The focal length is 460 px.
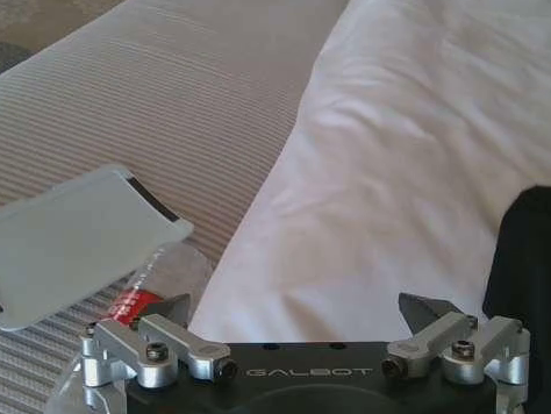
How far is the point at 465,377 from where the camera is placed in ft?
0.431

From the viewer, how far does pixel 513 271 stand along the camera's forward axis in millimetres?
287

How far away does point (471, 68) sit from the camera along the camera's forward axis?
51.3 centimetres

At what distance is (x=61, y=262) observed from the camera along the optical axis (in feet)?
1.401

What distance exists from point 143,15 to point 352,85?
0.557m

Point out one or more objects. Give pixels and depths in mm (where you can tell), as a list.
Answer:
- clear wrapper [150, 287]
- flat white card [59, 245]: 440 mm

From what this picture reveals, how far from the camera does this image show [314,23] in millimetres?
989

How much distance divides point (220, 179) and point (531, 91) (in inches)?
14.31

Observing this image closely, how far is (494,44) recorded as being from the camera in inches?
23.09

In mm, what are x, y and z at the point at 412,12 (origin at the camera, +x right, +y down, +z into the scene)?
(191, -272, 634)

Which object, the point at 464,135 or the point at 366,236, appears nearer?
the point at 366,236

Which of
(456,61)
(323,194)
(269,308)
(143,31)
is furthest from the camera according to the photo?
(143,31)

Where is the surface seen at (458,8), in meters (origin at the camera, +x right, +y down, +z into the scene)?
(0.281, -0.304, 0.697)

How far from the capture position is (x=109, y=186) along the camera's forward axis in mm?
512

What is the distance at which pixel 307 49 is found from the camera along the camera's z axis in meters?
0.887

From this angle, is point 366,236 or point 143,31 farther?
point 143,31

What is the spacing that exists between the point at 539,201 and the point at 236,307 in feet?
0.784

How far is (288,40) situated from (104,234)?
0.601 m
